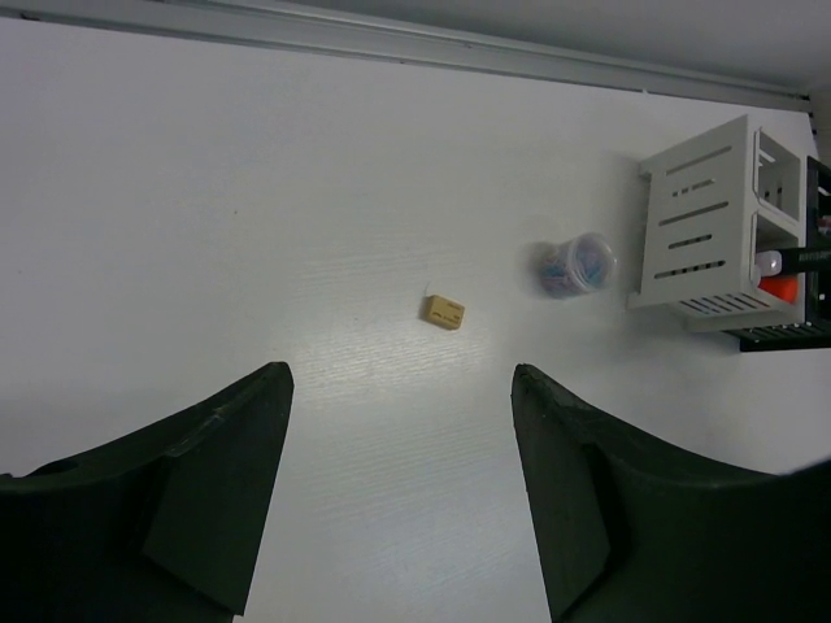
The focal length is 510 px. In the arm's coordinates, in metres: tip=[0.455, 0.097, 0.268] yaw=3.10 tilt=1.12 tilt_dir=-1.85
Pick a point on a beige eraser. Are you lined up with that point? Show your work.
Beige eraser: pixel (443, 312)
Spot straight below the gripper: (259, 396)
Offset right in the picture ≈ 0.152 m
Offset up in the picture ≈ 0.075 m
Picture right, in the arm's axes = (cos(yaw), sin(yaw)) = (cos(3.10), sin(3.10)) = (-0.999, 0.042)
Picture up, in the arm's axes = (-sin(yaw), cos(yaw)) = (-0.042, -0.999)
Move = offset right × picture right + offset up × picture up = 0.152 × (-0.999, 0.042) + 0.075 × (-0.042, -0.999) = (-0.155, -0.069) m
New position = tip + move = (0.455, 0.097) + (-0.155, -0.069) = (0.300, 0.028) m
Length of the move = √((-0.155)² + (-0.069)²) = 0.170 m
Lined up (within 0.02 m)? 0.170 ≥ 0.02, so no
